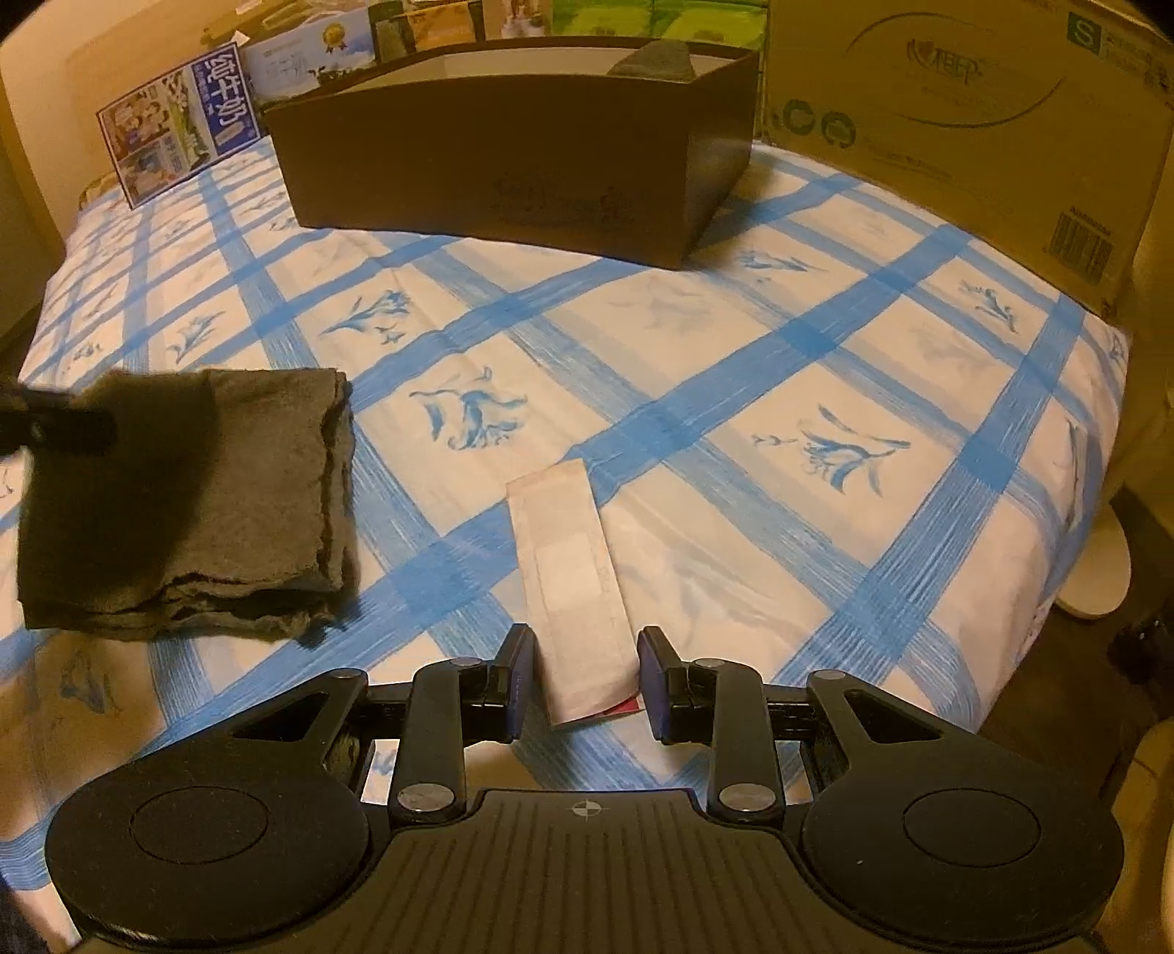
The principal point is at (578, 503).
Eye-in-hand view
quick one: x, y, z of the flat paper packet from the camera in centimetres? axes x right, y up, z backward. (-0.2, -2.1, -15.7)
